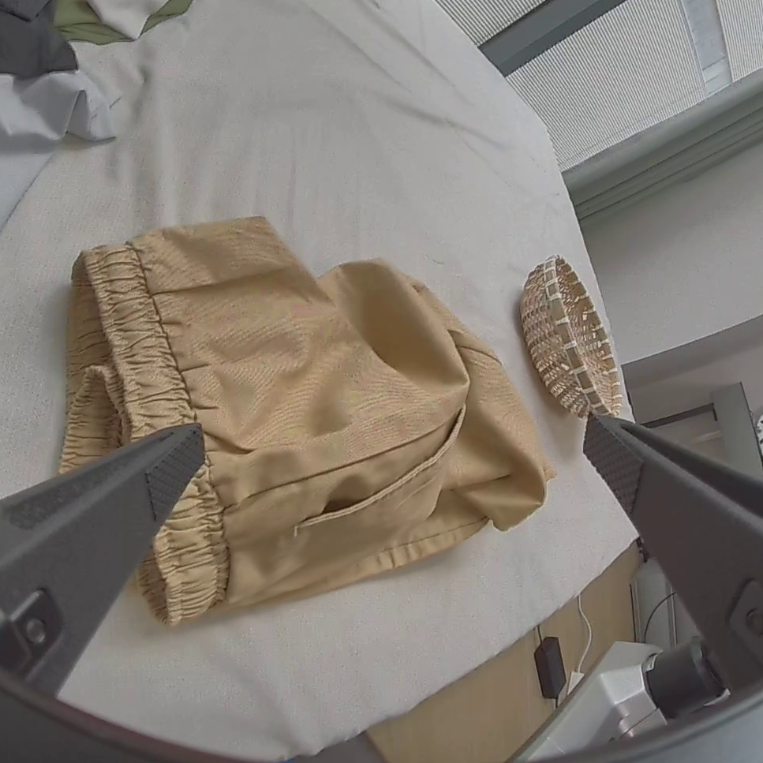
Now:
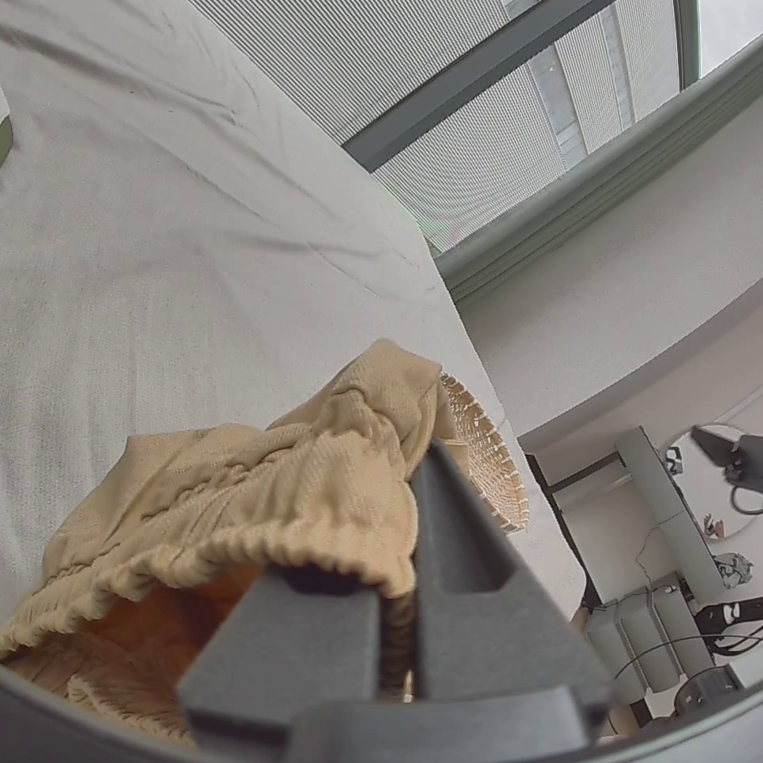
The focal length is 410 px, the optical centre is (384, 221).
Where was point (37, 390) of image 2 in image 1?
[215, 176]
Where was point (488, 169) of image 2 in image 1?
[625, 84]
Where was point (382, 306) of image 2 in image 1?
[508, 193]
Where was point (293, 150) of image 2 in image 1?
[433, 40]
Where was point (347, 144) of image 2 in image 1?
[482, 46]
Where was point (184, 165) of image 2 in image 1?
[337, 32]
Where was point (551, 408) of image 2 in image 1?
[655, 343]
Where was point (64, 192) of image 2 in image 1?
[239, 36]
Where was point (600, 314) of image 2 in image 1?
[722, 255]
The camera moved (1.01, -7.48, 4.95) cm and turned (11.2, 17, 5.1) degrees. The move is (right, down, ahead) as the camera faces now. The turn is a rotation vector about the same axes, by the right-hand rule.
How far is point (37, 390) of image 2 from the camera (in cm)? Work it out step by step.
Match in image 1: (215, 176)
Lens distortion: too large to triangulate
Estimated depth ≈ 20.6 cm
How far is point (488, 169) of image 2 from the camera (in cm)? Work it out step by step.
Match in image 1: (625, 84)
Lens distortion: too large to triangulate
Estimated depth ≈ 173.5 cm
